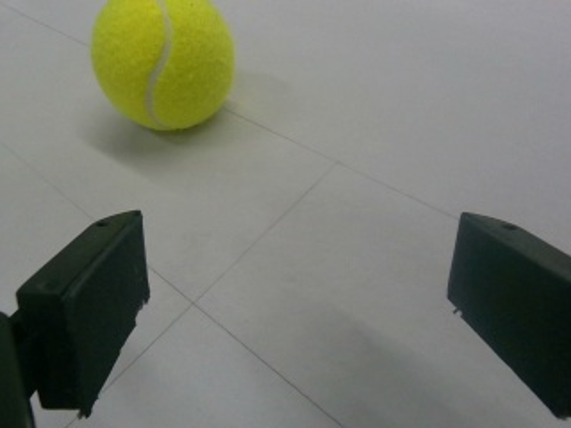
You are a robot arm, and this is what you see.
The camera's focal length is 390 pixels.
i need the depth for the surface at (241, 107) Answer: In camera coordinates, the surface at (241, 107) has a depth of 8.4 inches.
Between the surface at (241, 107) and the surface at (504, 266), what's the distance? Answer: The surface at (241, 107) and the surface at (504, 266) are 6.5 inches apart.
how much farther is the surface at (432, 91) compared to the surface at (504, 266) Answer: Relative to the camera, the surface at (432, 91) is deeper than the surface at (504, 266) by 5.5 inches.
